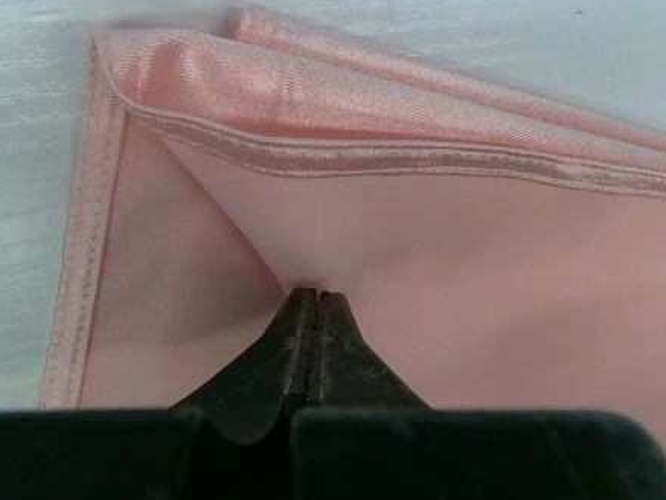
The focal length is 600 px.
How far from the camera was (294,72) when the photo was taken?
12.2 cm

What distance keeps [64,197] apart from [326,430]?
0.11 m

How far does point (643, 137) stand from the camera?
15.9 cm

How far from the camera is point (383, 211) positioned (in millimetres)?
146

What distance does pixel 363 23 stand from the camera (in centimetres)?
12.6

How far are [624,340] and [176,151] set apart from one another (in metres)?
0.15

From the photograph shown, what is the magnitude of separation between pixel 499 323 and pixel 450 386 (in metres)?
0.03

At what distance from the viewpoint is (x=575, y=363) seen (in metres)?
0.20

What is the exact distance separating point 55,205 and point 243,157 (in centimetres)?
4.1

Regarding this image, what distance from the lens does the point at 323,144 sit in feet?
0.43

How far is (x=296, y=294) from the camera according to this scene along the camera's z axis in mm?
138

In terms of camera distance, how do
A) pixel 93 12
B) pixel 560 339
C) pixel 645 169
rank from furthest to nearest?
pixel 560 339
pixel 645 169
pixel 93 12

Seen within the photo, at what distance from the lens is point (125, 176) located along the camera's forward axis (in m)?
0.13

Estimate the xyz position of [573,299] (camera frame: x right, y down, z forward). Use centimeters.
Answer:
(7.3, 1.5, 17.9)

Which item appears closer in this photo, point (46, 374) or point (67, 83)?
point (67, 83)

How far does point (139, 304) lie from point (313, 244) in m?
0.04

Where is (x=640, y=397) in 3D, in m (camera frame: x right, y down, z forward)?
(0.111, 0.053, 0.213)

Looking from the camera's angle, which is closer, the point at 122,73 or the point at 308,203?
the point at 122,73

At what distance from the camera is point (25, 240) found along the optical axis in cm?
12.8

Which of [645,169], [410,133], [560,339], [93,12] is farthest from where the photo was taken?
[560,339]

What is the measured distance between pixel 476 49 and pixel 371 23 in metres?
0.03

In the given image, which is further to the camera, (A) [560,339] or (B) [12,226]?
(A) [560,339]

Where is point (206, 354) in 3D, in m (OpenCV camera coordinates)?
(-0.033, 0.027, 0.158)
